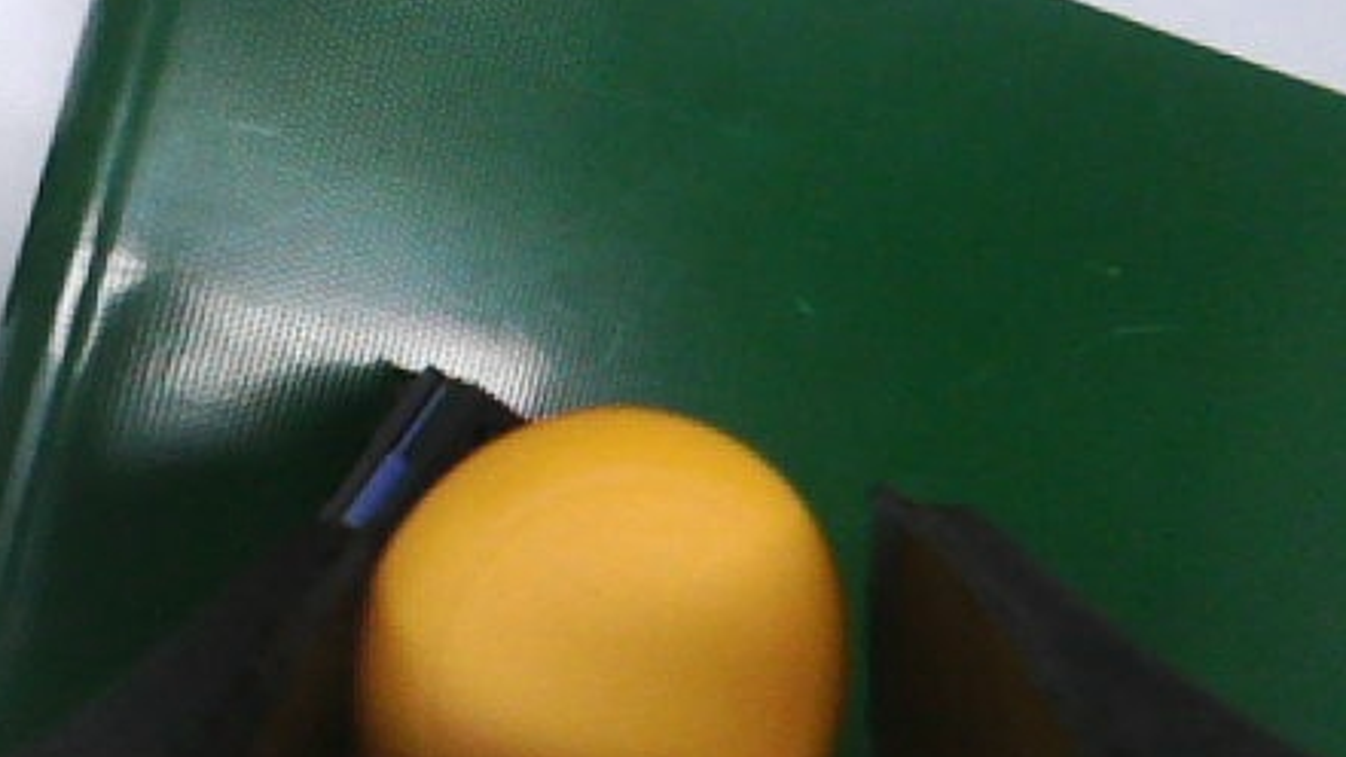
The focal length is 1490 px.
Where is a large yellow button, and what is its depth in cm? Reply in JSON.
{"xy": [602, 639], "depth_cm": 11.3}
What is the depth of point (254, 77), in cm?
17.7
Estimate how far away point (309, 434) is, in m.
0.177
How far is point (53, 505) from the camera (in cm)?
16.8
